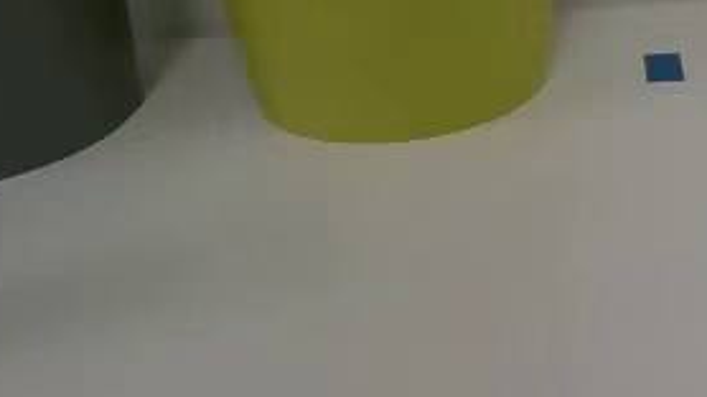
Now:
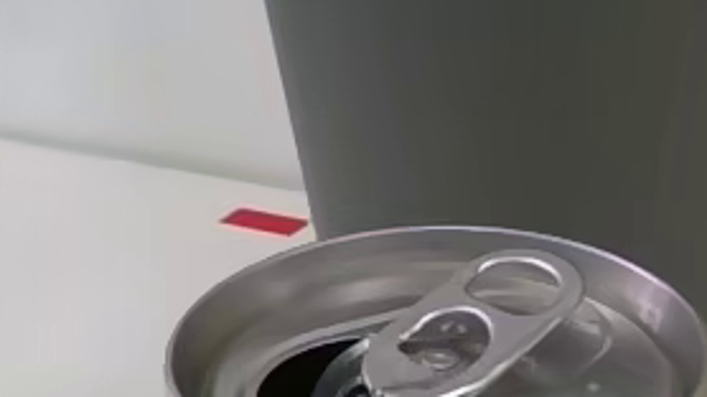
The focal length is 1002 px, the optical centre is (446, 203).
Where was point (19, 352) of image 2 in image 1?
out of view
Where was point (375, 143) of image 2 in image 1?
out of view
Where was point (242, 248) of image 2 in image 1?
out of view
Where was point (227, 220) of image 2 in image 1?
out of view
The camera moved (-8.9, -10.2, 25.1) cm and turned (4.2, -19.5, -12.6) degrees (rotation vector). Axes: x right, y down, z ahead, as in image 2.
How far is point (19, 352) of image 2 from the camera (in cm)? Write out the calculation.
Match in image 1: out of view, so can't triangulate
Estimated depth ~ 39.8 cm
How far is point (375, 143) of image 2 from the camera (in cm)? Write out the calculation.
Match in image 1: out of view, so can't triangulate
Estimated depth ~ 23.8 cm
